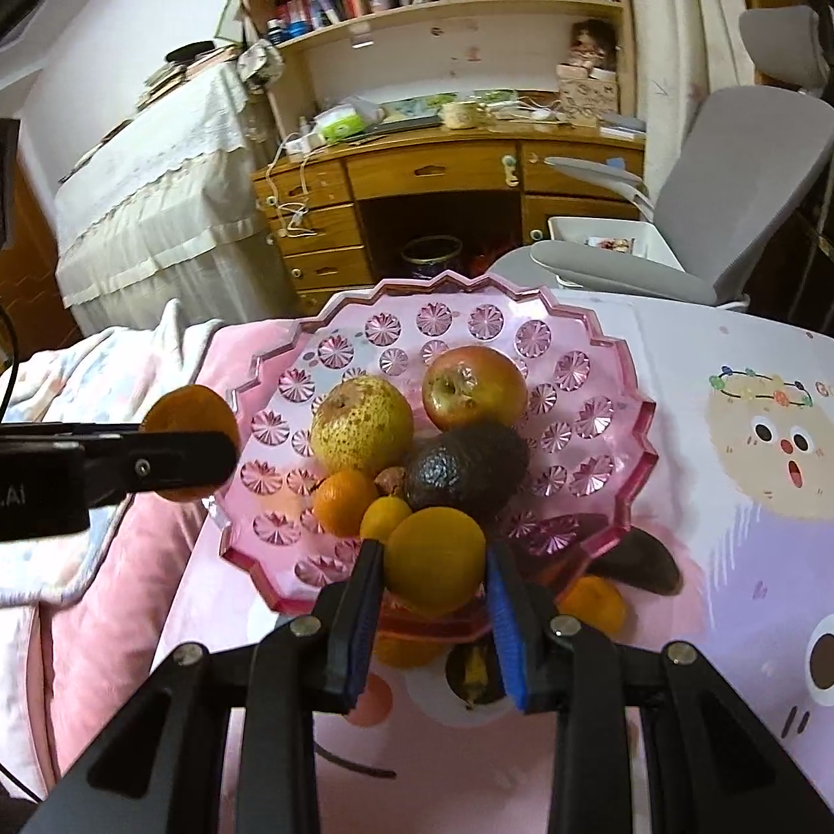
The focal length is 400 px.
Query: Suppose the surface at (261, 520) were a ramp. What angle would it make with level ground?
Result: 46 deg
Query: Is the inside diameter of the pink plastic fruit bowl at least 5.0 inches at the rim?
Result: yes
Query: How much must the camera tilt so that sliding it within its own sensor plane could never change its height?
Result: 43 deg
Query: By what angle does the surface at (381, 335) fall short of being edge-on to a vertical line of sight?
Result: 46 deg
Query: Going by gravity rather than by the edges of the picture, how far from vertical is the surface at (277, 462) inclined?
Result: 48 deg
